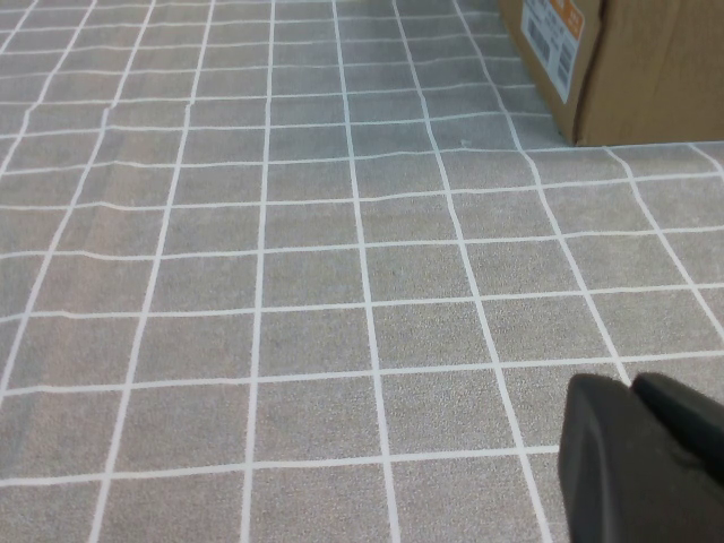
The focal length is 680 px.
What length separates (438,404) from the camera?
26.6 centimetres

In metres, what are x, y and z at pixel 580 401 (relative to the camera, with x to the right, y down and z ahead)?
(0.033, 0.017, 0.101)

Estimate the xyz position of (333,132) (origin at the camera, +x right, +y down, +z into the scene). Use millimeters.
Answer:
(-15, -93, 413)

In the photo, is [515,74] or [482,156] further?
[515,74]

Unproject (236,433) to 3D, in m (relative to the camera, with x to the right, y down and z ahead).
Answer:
(-0.046, 0.055, 0.258)

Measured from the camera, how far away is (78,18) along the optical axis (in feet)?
1.785

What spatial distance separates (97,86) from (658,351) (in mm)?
381

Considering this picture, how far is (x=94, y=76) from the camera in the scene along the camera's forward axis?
472 millimetres

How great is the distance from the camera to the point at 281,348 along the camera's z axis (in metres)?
0.288

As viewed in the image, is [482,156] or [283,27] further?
[283,27]

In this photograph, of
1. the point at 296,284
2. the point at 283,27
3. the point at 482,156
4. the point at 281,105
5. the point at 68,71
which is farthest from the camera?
the point at 283,27

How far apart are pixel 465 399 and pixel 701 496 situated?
7.69 inches

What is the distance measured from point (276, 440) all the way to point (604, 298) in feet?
0.518

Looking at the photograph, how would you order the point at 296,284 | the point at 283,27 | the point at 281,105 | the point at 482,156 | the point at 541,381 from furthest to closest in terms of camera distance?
1. the point at 283,27
2. the point at 281,105
3. the point at 482,156
4. the point at 296,284
5. the point at 541,381

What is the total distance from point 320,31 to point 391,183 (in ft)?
0.668

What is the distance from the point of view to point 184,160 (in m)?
0.395

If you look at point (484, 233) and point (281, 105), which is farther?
point (281, 105)

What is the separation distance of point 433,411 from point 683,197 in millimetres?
193

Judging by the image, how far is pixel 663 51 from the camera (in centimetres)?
35.3

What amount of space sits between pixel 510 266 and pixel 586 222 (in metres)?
0.053

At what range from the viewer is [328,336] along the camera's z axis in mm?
293

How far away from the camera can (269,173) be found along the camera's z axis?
0.383 m

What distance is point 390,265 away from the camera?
325 mm
